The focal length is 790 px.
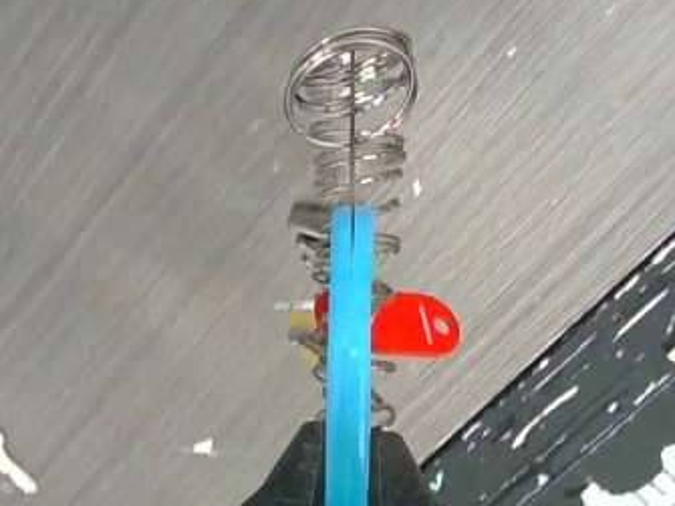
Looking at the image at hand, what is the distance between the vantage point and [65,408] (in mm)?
444

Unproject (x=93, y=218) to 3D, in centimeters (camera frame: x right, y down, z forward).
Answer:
(-12.6, -1.7, 41.5)

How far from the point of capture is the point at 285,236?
16.42 inches

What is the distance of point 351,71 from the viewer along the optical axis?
148 millimetres

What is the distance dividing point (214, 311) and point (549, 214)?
0.604 ft

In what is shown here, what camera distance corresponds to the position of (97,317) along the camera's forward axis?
0.429 metres

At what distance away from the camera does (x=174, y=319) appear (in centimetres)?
43.0

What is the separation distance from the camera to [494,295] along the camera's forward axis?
0.425 metres

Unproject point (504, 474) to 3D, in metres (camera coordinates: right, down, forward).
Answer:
(0.099, 0.131, 0.452)

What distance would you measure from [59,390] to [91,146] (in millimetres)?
138

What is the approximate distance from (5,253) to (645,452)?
0.374 metres

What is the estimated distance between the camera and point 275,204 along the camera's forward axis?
413 millimetres

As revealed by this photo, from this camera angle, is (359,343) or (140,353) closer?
(359,343)

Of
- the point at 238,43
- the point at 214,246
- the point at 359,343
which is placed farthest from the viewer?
the point at 214,246

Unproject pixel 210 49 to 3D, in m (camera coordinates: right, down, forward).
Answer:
(-0.061, -0.096, 0.394)

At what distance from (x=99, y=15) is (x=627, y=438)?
1.179 ft

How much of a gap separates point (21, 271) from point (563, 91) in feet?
0.963

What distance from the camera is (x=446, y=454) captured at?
1.476 feet

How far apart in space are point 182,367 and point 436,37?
218mm

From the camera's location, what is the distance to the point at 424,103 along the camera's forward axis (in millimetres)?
399

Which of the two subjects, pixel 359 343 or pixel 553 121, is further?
pixel 553 121

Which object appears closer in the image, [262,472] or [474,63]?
[474,63]

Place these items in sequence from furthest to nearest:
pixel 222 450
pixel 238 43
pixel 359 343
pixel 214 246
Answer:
1. pixel 222 450
2. pixel 214 246
3. pixel 238 43
4. pixel 359 343
